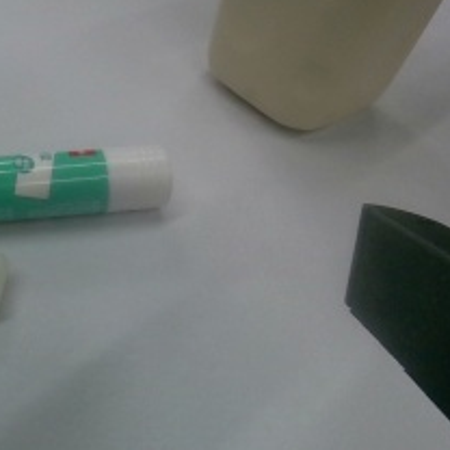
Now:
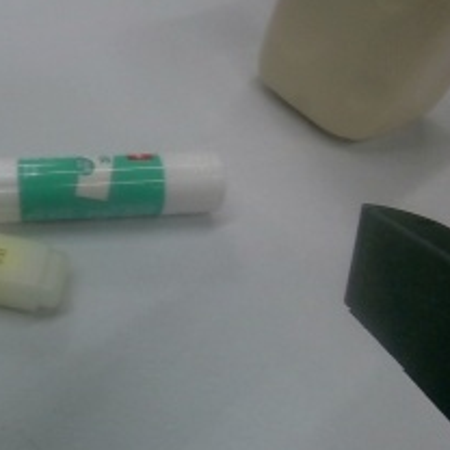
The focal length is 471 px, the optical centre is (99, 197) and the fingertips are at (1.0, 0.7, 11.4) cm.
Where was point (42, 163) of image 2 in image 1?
out of view
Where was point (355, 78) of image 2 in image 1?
[302, 68]
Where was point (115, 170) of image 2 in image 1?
[56, 167]
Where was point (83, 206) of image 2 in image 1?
[23, 206]
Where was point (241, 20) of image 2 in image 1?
[190, 15]
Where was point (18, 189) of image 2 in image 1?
out of view
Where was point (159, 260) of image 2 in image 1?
[106, 259]
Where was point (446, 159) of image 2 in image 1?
[397, 146]
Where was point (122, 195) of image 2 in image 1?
[64, 193]
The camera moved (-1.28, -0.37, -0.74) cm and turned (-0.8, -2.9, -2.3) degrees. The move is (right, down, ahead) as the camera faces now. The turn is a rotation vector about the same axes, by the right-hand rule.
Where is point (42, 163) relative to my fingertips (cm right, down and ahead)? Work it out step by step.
Same point in image 1: out of view, so can't triangulate
Depth ≈ 18.5 cm
Right of the camera = (x - centre x) × depth / focal length = (42 - 99) × 18.5 / 471 = -2.2 cm
Down from the camera = (y - centre y) × depth / focal length = (163 - 197) × 18.5 / 471 = -1.3 cm
From the fingertips = (right, down, depth) - fingertips = (-2.2, -1.3, 18.5) - (1.0, 0.7, 11.4) = (-3.2, -2.0, 7.1) cm
Is that point where the fingertips would close? no
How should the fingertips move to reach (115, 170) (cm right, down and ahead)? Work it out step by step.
Same point in image 1: (56, 167)
Lens distortion: small
With the camera's turn undone = (56, 167) rotated by (0.8, 2.9, 2.3) degrees = (81, 159)
Shift in x = 81 - 115 = -34 px
Pixels from centre = 81 - 99 = -18 px
Depth = (focal length × move right - pixels from centre × move ahead) / shift = (471 × (-1.28) - (-18) × (-0.74)) / (-34) = (-602.88 - 13.32) / (-34) = -616.2 / (-34) = 18.1 cm
Right of the camera = (x - centre x) × depth / focal length = (115 - 99) × 18.1 / 471 = 0.6 cm
Down from the camera = (y - centre y) × depth / focal length = (170 - 197) × 18.1 / 471 = -1.0 cm
From the fingertips = (right, down, depth) - fingertips = (0.6, -1.0, 18.1) - (1.0, 0.7, 11.4) = (-0.4, -1.7, 6.7) cm
Is that point where the fingertips would close? no
